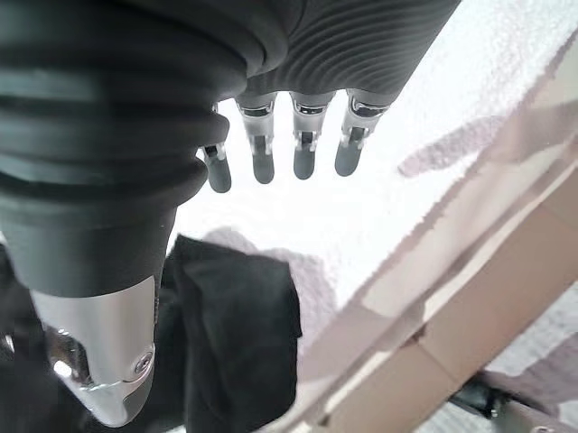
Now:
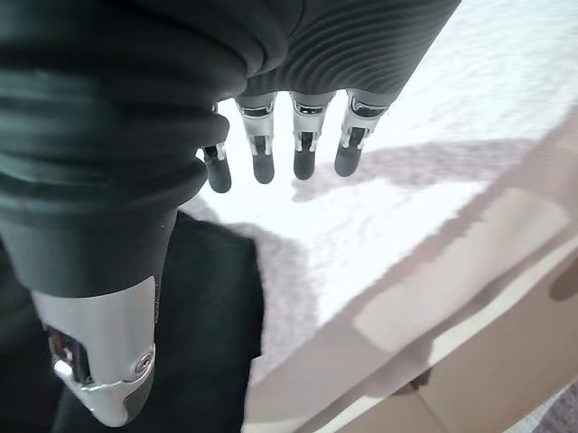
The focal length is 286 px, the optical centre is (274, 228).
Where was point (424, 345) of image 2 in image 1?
[418, 307]
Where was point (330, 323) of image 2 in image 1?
[345, 307]
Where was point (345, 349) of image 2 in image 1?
[359, 321]
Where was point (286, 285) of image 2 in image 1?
[311, 285]
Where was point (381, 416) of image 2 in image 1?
[393, 364]
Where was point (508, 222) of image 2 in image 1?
[465, 212]
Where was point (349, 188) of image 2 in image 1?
[346, 210]
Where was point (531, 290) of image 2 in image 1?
[496, 252]
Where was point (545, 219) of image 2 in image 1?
[495, 203]
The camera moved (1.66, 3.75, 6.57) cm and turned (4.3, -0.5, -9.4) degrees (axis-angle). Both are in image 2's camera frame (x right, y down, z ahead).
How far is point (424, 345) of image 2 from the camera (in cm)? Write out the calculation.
Match in image 1: (418, 307)
Lens distortion: small
With the camera's turn undone = (418, 307) rotated by (-4.3, 0.5, 9.4) degrees = (408, 355)
Parallax in x = 408 - 424 = -16 px
Pixels from centre = 408 - 274 = 134 px
Depth = (focal length * move right - pixels from centre * move ahead) / parallax = (286 * 1.66 - 134 * 6.57) / (-16) = (474.76 - 880.38) / (-16) = -405.62 / (-16) = 25.4 cm
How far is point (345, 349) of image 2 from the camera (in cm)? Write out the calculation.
Match in image 1: (359, 321)
Lens distortion: small
With the camera's turn undone = (359, 321) rotated by (-4.3, 0.5, 9.4) degrees = (346, 359)
Parallax in y = 359 - 349 = 10 px
Pixels from centre = 359 - 228 = 131 px
Depth = (focal length * move down - pixels from centre * move ahead) / parallax = (286 * 3.75 - 131 * 6.57) / 10 = (1072.5 - 860.67) / 10 = 211.83 / 10 = 21.2 cm
